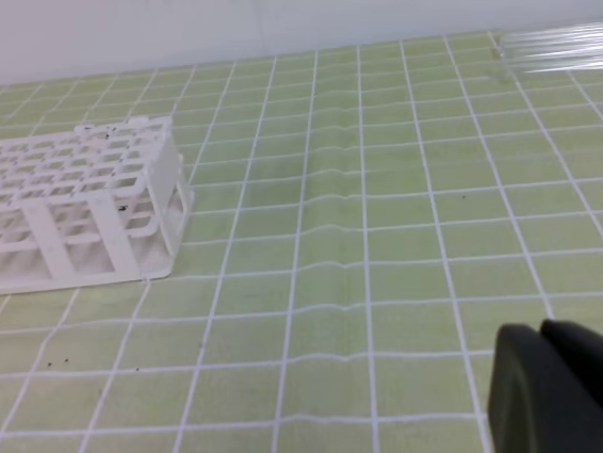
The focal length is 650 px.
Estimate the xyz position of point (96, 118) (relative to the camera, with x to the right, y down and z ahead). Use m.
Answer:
(-0.209, -0.110, 0.662)

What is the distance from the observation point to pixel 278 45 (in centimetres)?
75.5

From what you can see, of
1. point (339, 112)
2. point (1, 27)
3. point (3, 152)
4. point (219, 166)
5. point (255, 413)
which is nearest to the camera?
point (255, 413)

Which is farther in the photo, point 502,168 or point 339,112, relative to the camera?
point 339,112

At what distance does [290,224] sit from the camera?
44.9 cm

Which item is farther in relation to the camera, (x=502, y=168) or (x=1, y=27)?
(x=1, y=27)

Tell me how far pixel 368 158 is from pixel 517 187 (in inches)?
4.62

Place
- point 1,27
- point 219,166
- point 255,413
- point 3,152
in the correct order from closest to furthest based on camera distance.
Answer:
1. point 255,413
2. point 3,152
3. point 219,166
4. point 1,27

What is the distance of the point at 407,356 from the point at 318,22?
0.507m

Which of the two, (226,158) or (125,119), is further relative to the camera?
(125,119)

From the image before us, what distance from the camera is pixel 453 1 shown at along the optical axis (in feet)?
2.362

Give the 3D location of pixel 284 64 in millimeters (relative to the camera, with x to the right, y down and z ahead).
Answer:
(-18, -179, 720)

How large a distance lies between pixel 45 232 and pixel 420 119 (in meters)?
0.320

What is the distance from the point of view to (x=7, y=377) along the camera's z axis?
0.358m

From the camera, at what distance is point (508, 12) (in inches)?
28.45

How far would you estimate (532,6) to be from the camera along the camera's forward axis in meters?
0.719

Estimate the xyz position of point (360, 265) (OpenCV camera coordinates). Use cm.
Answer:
(3.7, 2.4, 40.0)

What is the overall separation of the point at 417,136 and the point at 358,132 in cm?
5.1

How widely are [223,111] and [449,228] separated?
296 millimetres

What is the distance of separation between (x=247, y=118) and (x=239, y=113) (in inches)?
0.68

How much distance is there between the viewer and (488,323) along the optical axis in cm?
34.4

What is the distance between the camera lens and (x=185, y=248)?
17.40 inches

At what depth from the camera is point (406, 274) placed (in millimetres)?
387
